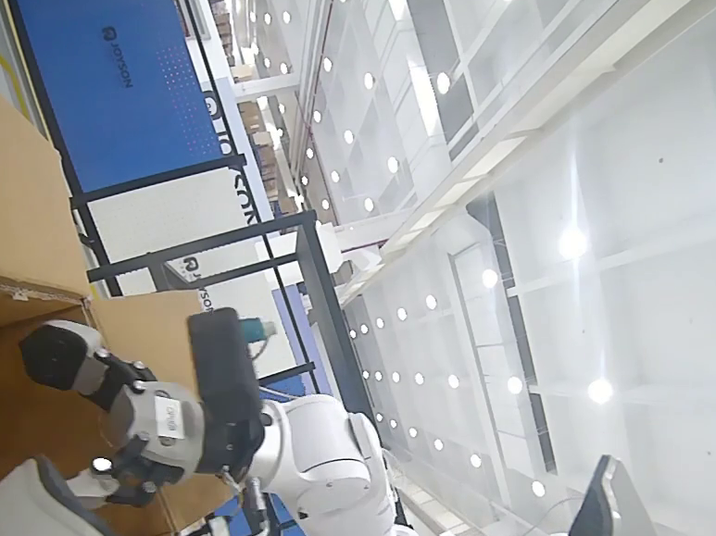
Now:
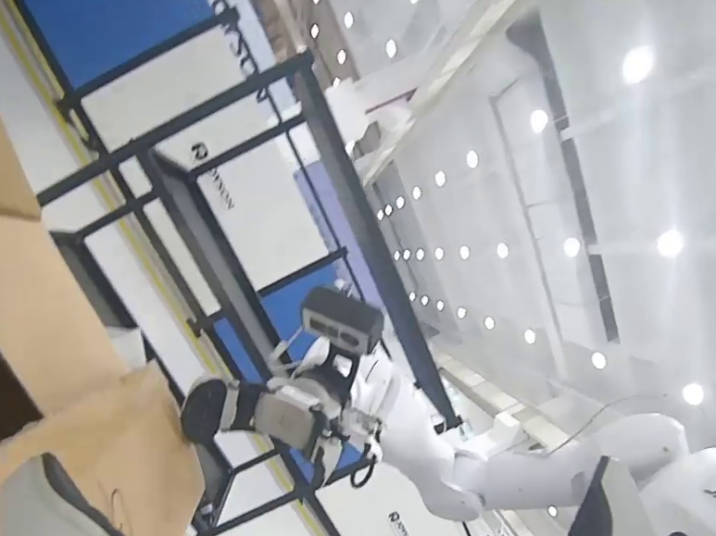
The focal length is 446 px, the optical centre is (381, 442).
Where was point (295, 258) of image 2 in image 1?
[268, 365]
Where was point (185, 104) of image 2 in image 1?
[185, 222]
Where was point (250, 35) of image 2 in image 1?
[251, 177]
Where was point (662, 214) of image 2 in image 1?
[593, 365]
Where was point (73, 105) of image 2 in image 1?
[78, 205]
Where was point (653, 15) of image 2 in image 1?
[586, 208]
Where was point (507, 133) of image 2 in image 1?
[462, 285]
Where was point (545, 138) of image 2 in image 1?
[494, 293]
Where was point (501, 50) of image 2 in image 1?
[461, 219]
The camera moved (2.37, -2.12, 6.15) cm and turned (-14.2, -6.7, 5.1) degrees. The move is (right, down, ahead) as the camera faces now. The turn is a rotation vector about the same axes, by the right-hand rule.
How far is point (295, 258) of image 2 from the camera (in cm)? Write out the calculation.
Same point in image 1: (268, 365)
Lens distortion: small
Without the rotation = (268, 365) rotated by (14.2, 6.7, -5.1) degrees = (304, 256)
Disparity in x = 304 - 295 = 9 px, too small to triangulate
Depth ~ 274.0 cm
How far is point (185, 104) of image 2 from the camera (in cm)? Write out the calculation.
Same point in image 1: (185, 222)
Lens distortion: too large to triangulate
Depth ~ 237.2 cm
